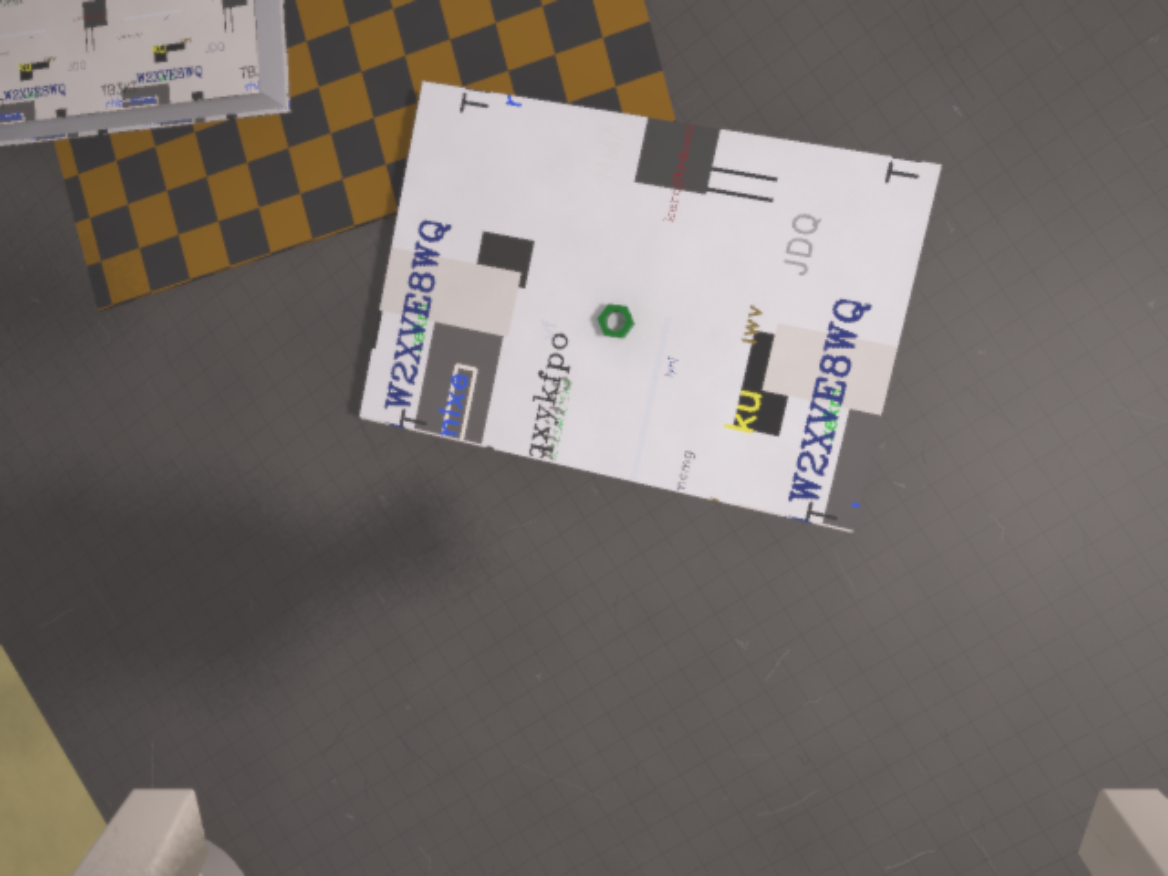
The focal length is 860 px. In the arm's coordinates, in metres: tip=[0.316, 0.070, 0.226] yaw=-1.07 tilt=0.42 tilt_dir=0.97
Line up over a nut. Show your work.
Nut: pixel (608, 312)
Spot straight below the gripper: (714, 514)
Error right in the image: about -0.043 m
Error up in the image: about 0.084 m
Image right, in the arm's axes = (cos(yaw), sin(yaw)) = (cos(-1.07), sin(-1.07)) = (0.480, -0.877)
Image up, in the arm's axes = (-sin(yaw), cos(yaw)) = (0.877, 0.480)
Move = error right * image right + error up * image up = -0.043 * (0.480, -0.877) + 0.084 * (0.877, 0.480) = (0.053, 0.078) m
Goal = tip + move = (0.316, 0.070) + (0.053, 0.078) = (0.369, 0.148) m
Distance to move = sqrt(0.053^2 + 0.078^2) = 0.094 m
Lined up before moving (within 0.02 m)? 0.094 >= 0.02, so no
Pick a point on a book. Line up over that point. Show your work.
Book: pixel (701, 274)
Spot straight below the gripper: (714, 514)
Error right in the image: about -0.006 m
Error up in the image: about 0.100 m
Image right, in the arm's axes = (cos(yaw), sin(yaw)) = (cos(-1.07), sin(-1.07)) = (0.480, -0.877)
Image up, in the arm's axes = (-sin(yaw), cos(yaw)) = (0.877, 0.480)
Move = error right * image right + error up * image up = -0.006 * (0.480, -0.877) + 0.100 * (0.877, 0.480) = (0.085, 0.053) m
Goal = tip + move = (0.316, 0.070) + (0.085, 0.053) = (0.401, 0.123) m
Distance to move = sqrt(0.085^2 + 0.053^2) = 0.100 m
Lined up before moving (within 0.02 m)? 0.100 >= 0.02, so no
